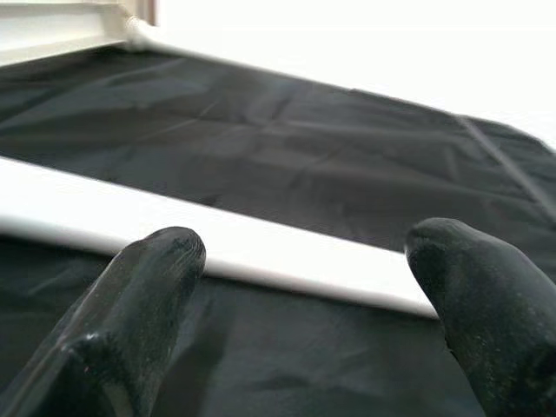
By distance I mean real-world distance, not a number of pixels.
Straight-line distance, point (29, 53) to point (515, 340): 48 cm.
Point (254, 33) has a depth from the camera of 59 cm.
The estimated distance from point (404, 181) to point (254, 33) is 42 cm.
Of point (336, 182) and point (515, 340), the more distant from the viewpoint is point (336, 182).
